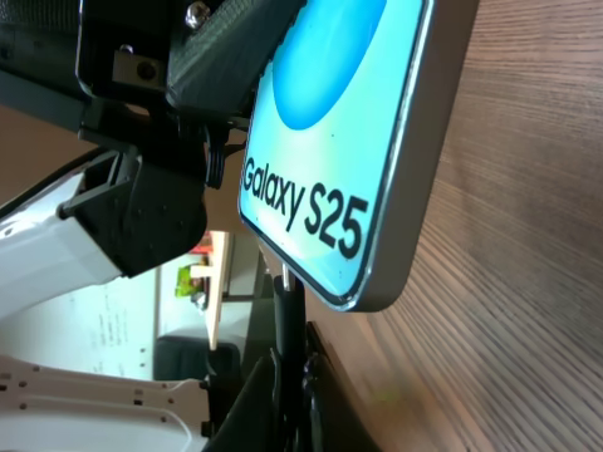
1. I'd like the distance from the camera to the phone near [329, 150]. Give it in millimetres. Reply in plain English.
The camera depth at the phone near [329, 150] is 68 mm.
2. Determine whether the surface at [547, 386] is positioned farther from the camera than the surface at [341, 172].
Yes
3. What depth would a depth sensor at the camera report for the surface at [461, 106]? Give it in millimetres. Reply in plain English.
The surface at [461, 106] sits 300 mm from the camera.
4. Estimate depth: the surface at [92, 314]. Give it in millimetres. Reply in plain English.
Relative to the camera, the surface at [92, 314] sits at a depth of 2333 mm.
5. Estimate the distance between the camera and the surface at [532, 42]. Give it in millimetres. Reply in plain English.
The camera's distance to the surface at [532, 42] comes out to 243 mm.
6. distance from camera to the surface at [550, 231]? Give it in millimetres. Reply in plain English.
From the lens, the surface at [550, 231] is about 227 mm away.
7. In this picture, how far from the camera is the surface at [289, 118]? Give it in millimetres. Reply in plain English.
In this image, the depth of the surface at [289, 118] is roughly 86 mm.
